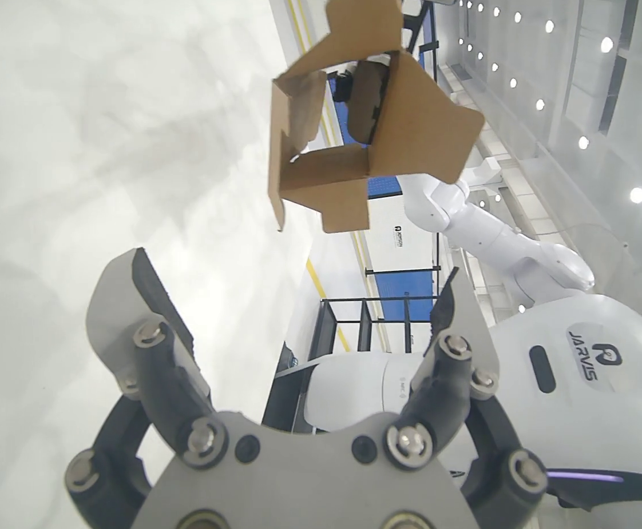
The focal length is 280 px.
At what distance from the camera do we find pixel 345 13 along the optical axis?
125mm

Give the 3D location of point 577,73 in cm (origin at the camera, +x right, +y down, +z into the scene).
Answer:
(376.6, -278.8, 369.9)

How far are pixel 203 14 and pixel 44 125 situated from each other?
27.7 cm

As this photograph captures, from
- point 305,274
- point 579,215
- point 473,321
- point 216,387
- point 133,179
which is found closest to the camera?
point 473,321

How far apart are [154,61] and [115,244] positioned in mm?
187

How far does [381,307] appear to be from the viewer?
382.6cm

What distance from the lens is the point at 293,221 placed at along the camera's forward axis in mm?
586

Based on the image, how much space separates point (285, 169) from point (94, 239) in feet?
0.504

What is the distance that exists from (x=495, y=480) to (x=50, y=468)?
243 mm

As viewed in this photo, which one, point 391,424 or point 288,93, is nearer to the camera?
point 391,424

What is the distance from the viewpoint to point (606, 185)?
366.8cm

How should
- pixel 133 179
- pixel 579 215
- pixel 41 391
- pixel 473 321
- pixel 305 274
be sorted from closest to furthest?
pixel 473 321, pixel 41 391, pixel 133 179, pixel 305 274, pixel 579 215

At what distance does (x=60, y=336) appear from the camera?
0.167m

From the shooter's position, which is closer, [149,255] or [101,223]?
[101,223]

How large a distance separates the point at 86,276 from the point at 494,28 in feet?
25.202

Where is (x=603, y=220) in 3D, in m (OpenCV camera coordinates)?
(4.046, -0.628, 3.773)

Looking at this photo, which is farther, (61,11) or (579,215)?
(579,215)

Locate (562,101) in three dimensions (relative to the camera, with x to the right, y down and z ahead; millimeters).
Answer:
(3806, -2563, 4083)

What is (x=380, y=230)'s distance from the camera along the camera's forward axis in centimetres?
396.7

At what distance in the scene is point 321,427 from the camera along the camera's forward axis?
0.567 metres

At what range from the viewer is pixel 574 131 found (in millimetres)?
4004

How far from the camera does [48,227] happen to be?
0.163 meters

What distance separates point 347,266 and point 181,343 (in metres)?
3.420
